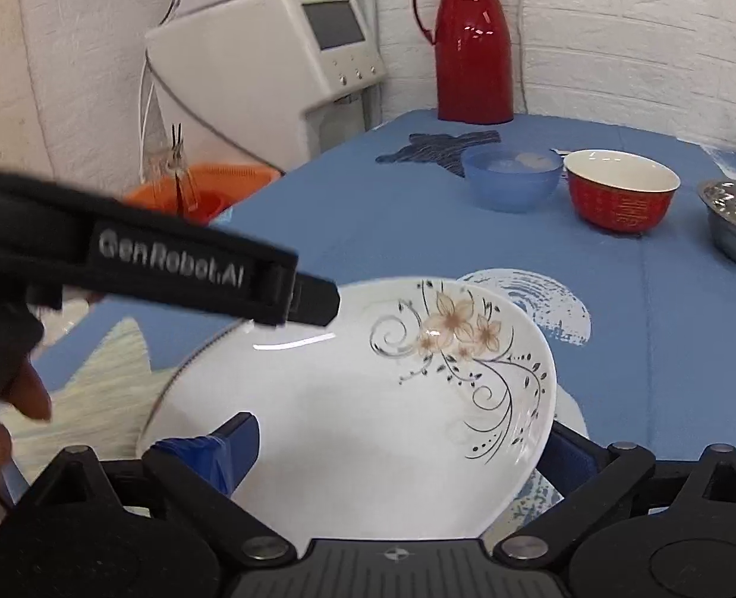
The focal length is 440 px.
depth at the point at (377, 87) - 0.861m
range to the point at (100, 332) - 0.320m
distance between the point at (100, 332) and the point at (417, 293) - 0.279m
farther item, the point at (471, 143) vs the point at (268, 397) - the point at (471, 143)
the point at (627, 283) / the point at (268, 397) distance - 0.263m
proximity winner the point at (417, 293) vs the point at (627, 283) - the point at (417, 293)
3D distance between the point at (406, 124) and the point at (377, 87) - 0.208m
